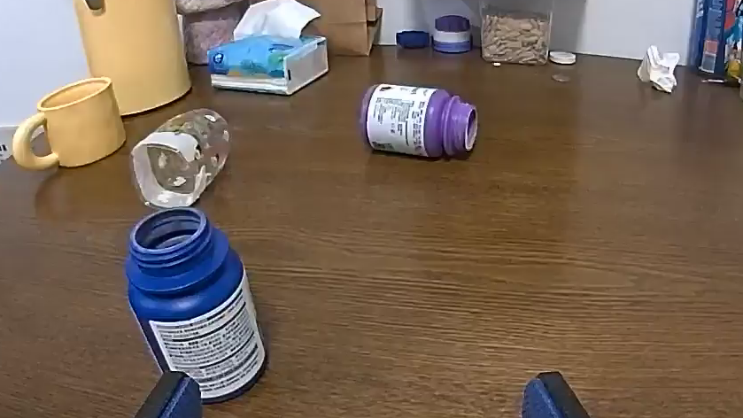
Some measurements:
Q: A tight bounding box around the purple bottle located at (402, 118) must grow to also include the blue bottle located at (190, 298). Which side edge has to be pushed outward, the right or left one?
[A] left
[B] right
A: A
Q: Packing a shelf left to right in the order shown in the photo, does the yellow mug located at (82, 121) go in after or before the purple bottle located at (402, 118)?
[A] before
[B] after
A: A
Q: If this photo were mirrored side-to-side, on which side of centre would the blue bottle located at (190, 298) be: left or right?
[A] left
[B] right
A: B
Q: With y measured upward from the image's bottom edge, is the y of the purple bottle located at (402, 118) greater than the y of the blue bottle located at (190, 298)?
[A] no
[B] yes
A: B
